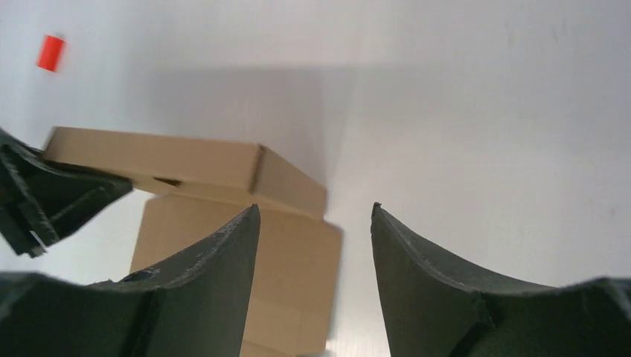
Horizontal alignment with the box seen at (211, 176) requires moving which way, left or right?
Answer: left
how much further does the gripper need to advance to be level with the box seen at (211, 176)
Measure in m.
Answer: 0.043
